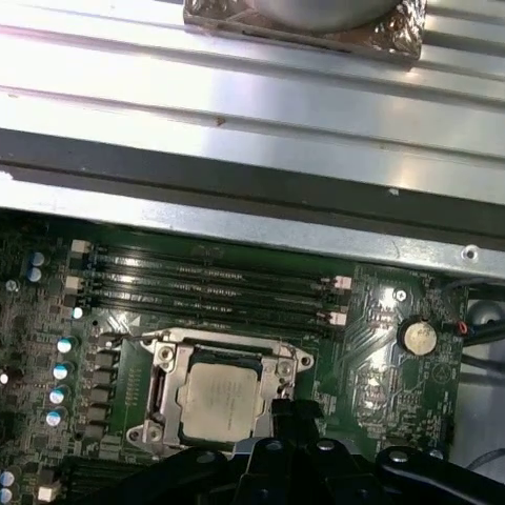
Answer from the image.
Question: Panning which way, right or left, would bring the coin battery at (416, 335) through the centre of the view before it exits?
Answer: right

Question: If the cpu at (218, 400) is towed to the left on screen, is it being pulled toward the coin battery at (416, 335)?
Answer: no

